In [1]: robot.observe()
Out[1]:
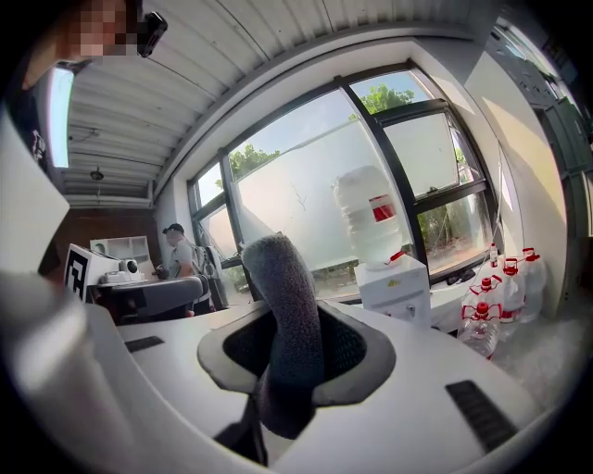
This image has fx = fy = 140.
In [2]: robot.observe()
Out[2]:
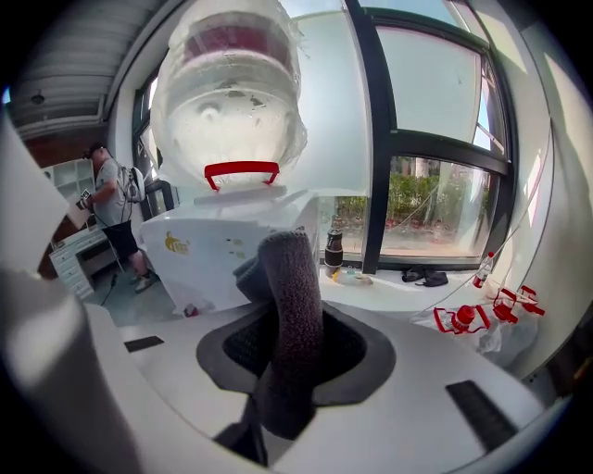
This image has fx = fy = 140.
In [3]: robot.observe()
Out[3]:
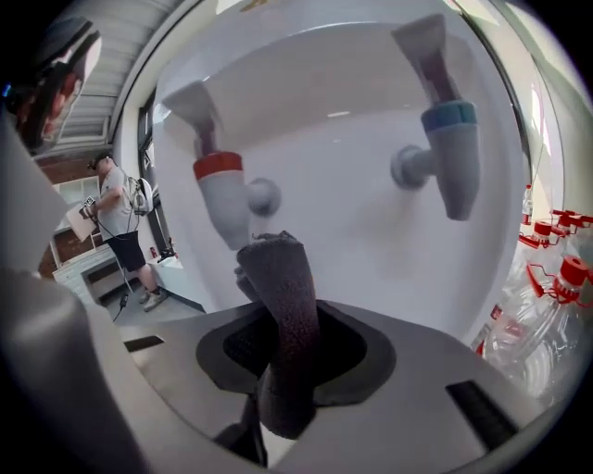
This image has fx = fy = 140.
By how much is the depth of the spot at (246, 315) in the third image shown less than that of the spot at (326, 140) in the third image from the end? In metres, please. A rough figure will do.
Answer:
1.1
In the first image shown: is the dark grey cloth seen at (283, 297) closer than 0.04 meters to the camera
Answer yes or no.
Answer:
No
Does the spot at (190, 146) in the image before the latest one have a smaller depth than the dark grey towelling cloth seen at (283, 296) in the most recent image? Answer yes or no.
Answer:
No
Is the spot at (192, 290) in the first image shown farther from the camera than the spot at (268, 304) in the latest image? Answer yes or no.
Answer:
Yes
